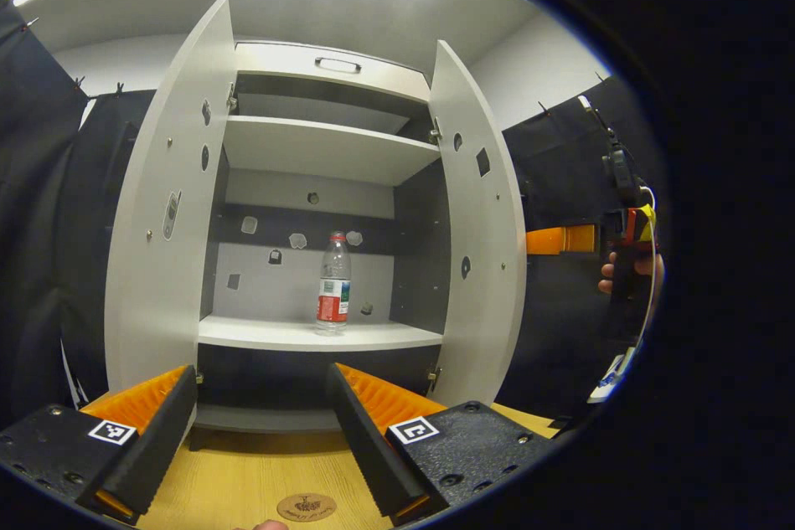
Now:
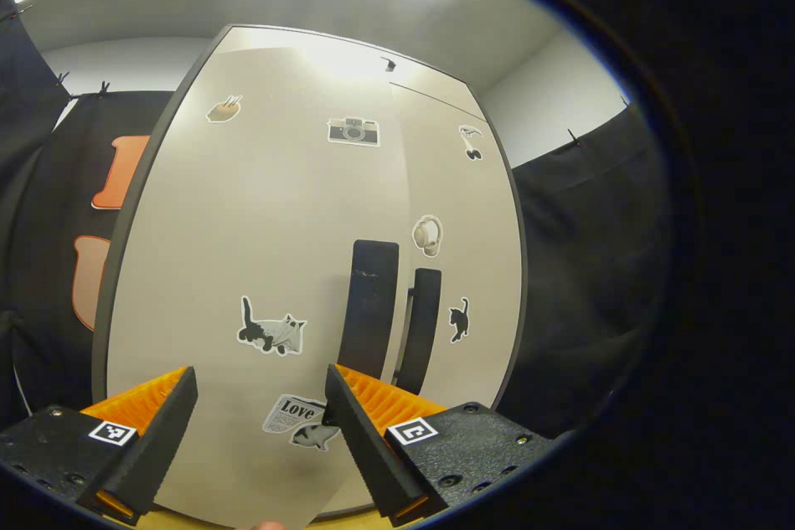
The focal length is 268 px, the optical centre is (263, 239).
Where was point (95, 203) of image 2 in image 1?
hidden
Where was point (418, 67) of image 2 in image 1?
[384, 66]
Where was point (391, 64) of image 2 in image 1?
[358, 67]
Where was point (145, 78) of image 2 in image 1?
[153, 79]
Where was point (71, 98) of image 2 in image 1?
[90, 99]
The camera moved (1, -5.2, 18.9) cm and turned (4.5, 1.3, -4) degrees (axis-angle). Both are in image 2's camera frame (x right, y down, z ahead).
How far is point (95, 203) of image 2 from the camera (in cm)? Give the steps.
In image 1: hidden, so can't triangulate
Depth by eye: about 69.8 cm
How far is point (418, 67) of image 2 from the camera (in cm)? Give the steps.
In image 1: (384, 66)
Lens distortion: too large to triangulate
Depth by eye: about 35.2 cm
